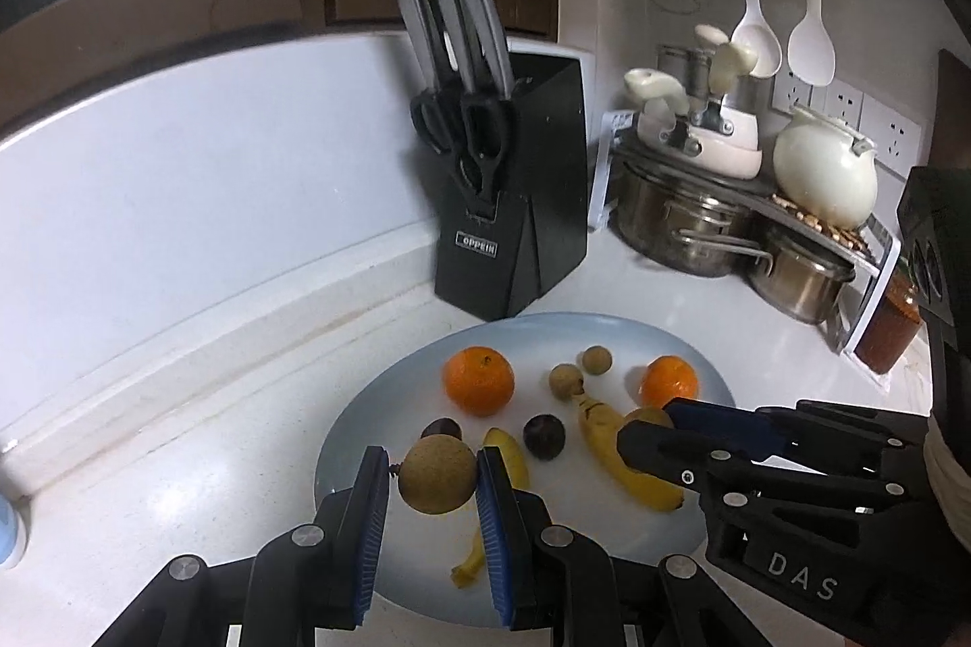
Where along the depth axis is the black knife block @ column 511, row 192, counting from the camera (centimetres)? From the lens, the black knife block @ column 511, row 192 is about 29.7 cm away.
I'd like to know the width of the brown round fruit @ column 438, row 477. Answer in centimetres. The span of the brown round fruit @ column 438, row 477 from edge to edge is 2.2 cm.
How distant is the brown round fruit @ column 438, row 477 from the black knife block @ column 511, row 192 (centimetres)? The black knife block @ column 511, row 192 and the brown round fruit @ column 438, row 477 sit about 25.2 cm from each other.
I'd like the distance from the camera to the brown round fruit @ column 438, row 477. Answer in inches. The distance between the lens and the brown round fruit @ column 438, row 477 is 4.3 in.
